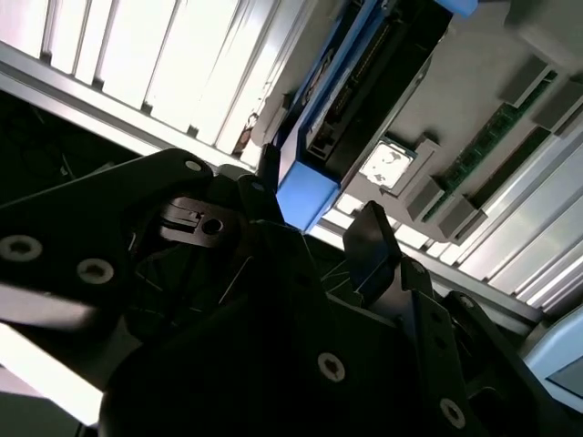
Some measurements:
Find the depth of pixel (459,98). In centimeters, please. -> about 26.8 centimeters
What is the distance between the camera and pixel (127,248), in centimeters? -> about 7.2 centimeters
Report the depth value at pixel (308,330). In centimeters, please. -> about 6.9 centimeters
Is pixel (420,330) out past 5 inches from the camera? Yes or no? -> no
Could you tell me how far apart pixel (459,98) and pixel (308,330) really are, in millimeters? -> about 258 millimeters
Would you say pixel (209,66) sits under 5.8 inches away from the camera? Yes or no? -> no
